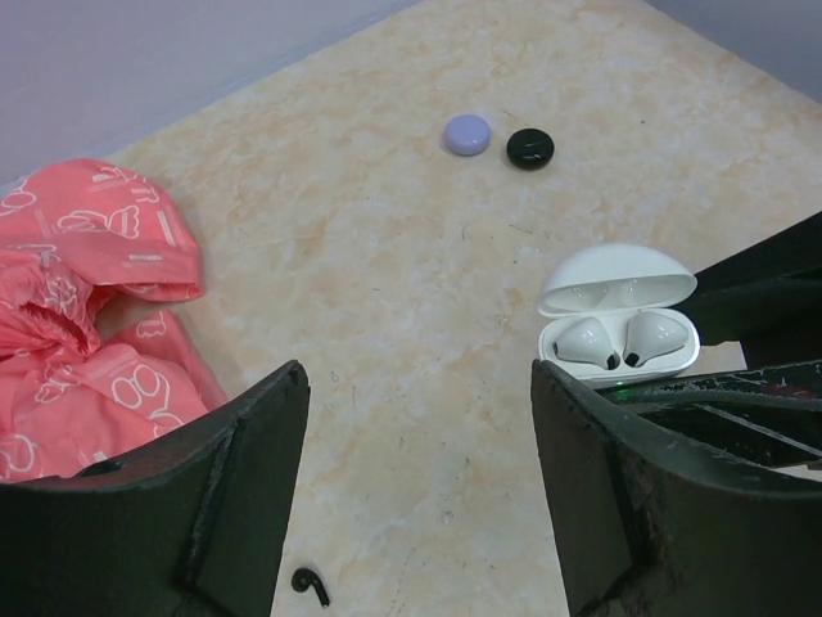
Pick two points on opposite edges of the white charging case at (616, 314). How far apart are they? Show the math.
Actual span ≈ 4.2 cm
Endpoints: (612, 245), (621, 383)
Apparent span = √((621 - 612)² + (383 - 245)²) = 138 px
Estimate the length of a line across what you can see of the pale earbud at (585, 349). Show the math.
Actual span ≈ 1.4 cm
Endpoints: (565, 359), (609, 338)
Apparent span = √((609 - 565)² + (359 - 338)²) = 49 px
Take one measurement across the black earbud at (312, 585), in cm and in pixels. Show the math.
Actual span ≈ 2.7 cm
Endpoints: (293, 574), (326, 594)
Apparent span = √((326 - 293)² + (594 - 574)²) = 39 px
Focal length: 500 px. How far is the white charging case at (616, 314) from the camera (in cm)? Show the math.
Depth = focal length · actual span / apparent span = 500 · 4.2 / 138 = 15.2 cm
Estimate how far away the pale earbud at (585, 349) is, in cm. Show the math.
Depth = focal length · actual span / apparent span = 500 · 1.4 / 49 = 14.3 cm
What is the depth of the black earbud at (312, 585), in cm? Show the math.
Depth = focal length · actual span / apparent span = 500 · 2.7 / 39 = 34.6 cm
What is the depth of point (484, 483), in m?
0.382
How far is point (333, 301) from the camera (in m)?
0.464
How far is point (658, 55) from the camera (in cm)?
60.0
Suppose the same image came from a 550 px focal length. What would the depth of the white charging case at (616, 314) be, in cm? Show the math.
Depth = focal length · actual span / apparent span = 550 · 4.2 / 138 = 16.7 cm
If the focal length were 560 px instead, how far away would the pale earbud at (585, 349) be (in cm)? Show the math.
Depth = focal length · actual span / apparent span = 560 · 1.4 / 49 = 16.0 cm
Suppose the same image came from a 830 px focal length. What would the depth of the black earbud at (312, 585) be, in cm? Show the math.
Depth = focal length · actual span / apparent span = 830 · 2.7 / 39 = 57.5 cm
